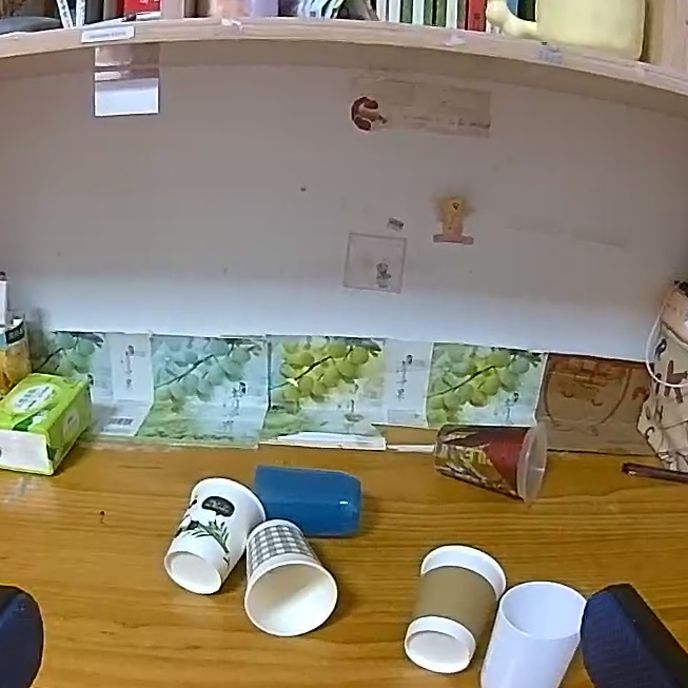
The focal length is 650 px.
> If you ran np.flipud on the photo, which side would the red cup @ <491, 457> appear on, right or left?
Right
> Suppose a laser rangefinder on the camera measures both. Which reflection returns sooner, the plain white cup @ <530, 647> or the blue cup @ <309, 499>?
The plain white cup
> Would a robot that believes the brown paper cup @ <451, 610> is further left than the blue cup @ <309, 499> in this view be mistaken?
Yes
> Once the image is turned upside down by a half-turn rotation, is the red cup @ <491, 457> on the left or right of the checked paper cup @ <288, 578>?
Left
> After rotating the photo 90 degrees clockwise, is the plain white cup @ <530, 647> lower or higher than the checked paper cup @ <288, 578>?
Lower
> If the arm carries something sideways from the blue cup @ <309, 499> to the plain white cup @ <530, 647>, which direction does it move across the picture, right or left?
Right
